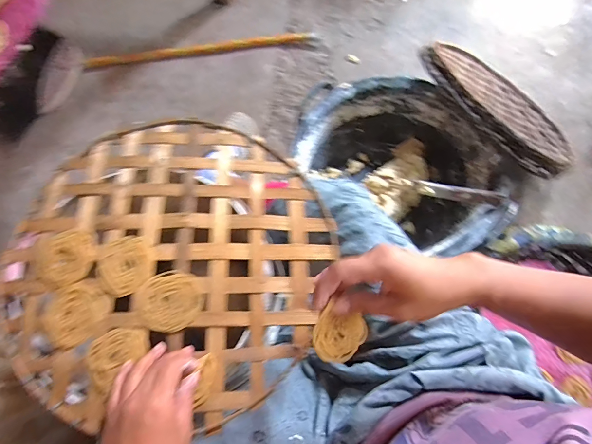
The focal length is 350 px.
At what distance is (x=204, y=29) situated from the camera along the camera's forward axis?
1.028 m

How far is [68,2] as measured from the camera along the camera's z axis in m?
1.041

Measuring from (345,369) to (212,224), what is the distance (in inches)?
11.25

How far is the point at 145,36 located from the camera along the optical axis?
103.7cm

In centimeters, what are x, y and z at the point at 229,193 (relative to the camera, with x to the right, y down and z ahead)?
(-8.8, -3.6, 46.3)

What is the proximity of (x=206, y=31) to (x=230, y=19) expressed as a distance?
0.076 metres

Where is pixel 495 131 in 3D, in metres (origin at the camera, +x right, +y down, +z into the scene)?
(0.376, -0.167, 0.674)

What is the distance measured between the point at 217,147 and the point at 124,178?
12.8 cm

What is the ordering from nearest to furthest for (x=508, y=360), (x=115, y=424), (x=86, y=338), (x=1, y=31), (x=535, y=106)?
(x=115, y=424) < (x=86, y=338) < (x=508, y=360) < (x=1, y=31) < (x=535, y=106)

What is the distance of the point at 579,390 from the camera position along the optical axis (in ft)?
2.345

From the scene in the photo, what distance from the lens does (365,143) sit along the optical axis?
91.4 cm

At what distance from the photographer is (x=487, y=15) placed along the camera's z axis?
1.026 meters

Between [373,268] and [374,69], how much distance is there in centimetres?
84.1

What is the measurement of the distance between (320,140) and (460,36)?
0.598 meters

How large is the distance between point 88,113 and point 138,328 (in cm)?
78.7

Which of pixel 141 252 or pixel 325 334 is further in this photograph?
pixel 141 252

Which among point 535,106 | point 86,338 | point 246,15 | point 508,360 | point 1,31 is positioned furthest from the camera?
point 246,15

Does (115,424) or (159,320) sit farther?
(159,320)

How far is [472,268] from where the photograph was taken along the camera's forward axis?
0.307 metres

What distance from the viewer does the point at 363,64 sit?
1.007 metres

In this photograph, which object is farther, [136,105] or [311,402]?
[136,105]

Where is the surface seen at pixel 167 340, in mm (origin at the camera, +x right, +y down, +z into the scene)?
(-145, 134, 384)

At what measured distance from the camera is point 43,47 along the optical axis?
96.8 cm
